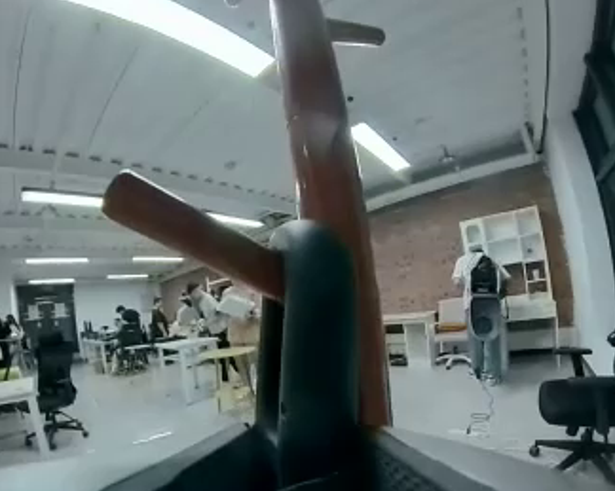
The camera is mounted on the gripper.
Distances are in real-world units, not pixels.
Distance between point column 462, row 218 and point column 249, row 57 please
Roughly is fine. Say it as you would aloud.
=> Three hundred fifty-eight centimetres.
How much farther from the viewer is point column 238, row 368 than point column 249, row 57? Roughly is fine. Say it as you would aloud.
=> One hundred fifty-eight centimetres.
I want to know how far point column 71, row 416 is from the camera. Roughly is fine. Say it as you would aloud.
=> Two hundred fifty-eight centimetres.
